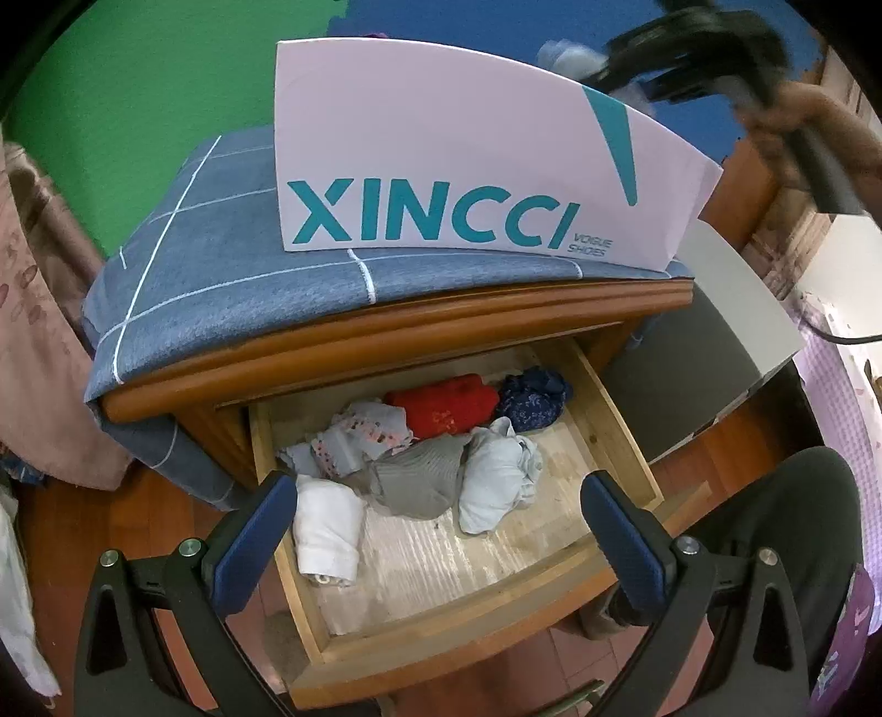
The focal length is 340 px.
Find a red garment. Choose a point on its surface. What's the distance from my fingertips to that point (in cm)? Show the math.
Where the fingertips would meet: pixel (439, 463), depth ~ 13.1 cm
Red garment: pixel (451, 407), depth ~ 35.0 cm
Forward = object depth - fingertip depth = 35.0 - 13.1 = 21.9 cm
Right of the fingertips ~ 1.3 cm
Down from the fingertips ~ -0.1 cm
Distance = sqrt(forward**2 + right**2 + down**2) = sqrt(21.9**2 + 1.3**2 + (-0.1)**2) = 21.9 cm
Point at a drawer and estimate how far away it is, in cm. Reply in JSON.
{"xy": [439, 598], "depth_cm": 27.5}
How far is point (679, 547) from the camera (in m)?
0.06
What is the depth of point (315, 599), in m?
0.24
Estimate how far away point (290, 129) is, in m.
0.11
